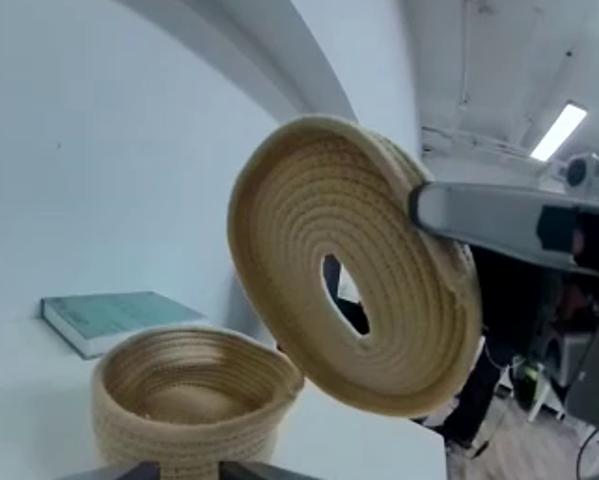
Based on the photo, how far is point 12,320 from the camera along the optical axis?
26.6 centimetres

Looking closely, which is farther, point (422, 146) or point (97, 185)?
point (422, 146)

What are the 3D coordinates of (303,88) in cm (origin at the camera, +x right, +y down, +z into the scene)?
(3.7, -51.6, 99.5)

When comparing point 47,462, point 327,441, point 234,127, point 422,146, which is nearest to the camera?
point 47,462

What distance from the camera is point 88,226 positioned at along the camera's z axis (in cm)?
39.6

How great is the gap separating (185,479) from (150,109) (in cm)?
58.8

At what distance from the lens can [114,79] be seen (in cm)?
40.9

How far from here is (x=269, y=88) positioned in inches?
33.96

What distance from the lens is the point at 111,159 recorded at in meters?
0.42

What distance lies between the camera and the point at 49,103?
0.31 metres

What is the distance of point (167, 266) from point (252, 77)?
0.57m

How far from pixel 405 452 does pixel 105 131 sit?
26.25 inches

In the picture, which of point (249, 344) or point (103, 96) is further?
point (103, 96)

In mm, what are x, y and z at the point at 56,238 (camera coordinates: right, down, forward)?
(-373, -27, 342)

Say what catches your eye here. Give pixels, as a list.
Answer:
- lid [355,273]
- box [193,393]

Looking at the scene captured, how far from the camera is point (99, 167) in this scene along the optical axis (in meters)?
0.41

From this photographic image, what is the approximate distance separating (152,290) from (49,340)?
29.0cm

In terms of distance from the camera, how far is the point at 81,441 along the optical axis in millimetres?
142
